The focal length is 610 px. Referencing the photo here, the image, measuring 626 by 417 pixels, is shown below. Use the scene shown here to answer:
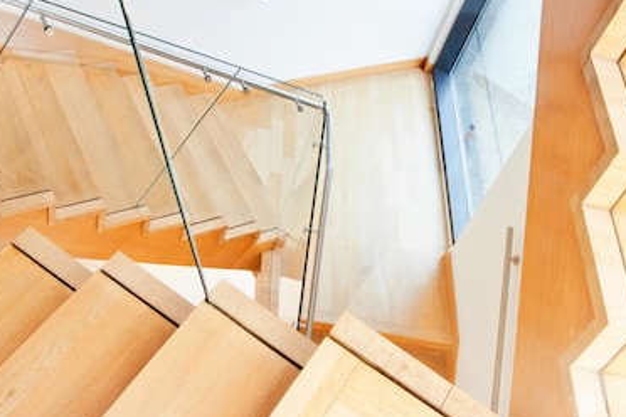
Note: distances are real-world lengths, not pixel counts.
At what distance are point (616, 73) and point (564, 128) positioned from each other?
0.98ft

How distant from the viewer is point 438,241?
3990mm

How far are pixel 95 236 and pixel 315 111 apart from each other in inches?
48.8

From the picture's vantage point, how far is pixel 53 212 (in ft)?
9.38

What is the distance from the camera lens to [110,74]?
312 cm

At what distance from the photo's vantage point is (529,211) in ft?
6.87

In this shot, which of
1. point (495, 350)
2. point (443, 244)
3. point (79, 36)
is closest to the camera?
point (495, 350)

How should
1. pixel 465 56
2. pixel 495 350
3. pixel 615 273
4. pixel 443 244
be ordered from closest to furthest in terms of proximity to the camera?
pixel 615 273, pixel 495 350, pixel 443 244, pixel 465 56

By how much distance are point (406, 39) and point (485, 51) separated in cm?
82

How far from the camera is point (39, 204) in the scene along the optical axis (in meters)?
2.81

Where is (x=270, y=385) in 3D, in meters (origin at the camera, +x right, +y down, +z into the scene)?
(-0.09, 0.38, 1.29)

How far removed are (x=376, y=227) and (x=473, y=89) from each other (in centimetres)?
138

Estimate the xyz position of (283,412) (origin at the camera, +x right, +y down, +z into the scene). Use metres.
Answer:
(-0.05, 0.37, 1.08)

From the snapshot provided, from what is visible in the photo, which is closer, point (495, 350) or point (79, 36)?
point (495, 350)

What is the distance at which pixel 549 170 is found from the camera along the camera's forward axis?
1.82m

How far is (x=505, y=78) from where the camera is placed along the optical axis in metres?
3.87

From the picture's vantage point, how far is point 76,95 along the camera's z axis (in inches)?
122

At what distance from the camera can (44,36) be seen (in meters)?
3.02

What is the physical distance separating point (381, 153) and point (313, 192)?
1.79m

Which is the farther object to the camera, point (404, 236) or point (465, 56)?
point (465, 56)

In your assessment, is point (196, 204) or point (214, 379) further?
point (196, 204)

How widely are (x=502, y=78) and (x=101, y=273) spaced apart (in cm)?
309

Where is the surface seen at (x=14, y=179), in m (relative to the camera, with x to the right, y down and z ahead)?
(-1.29, -0.12, 2.76)
